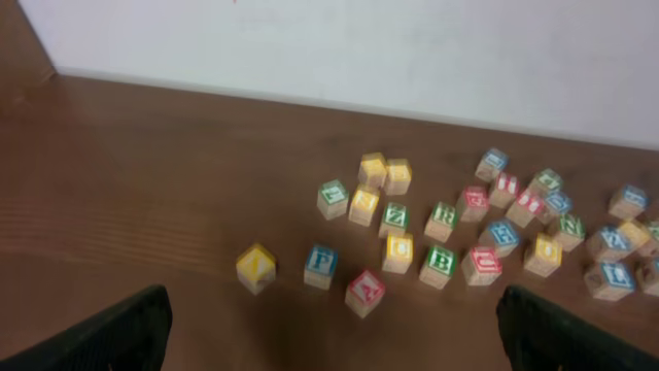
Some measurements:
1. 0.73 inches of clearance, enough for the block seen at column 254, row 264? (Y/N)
N
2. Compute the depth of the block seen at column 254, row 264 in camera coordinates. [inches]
14.0
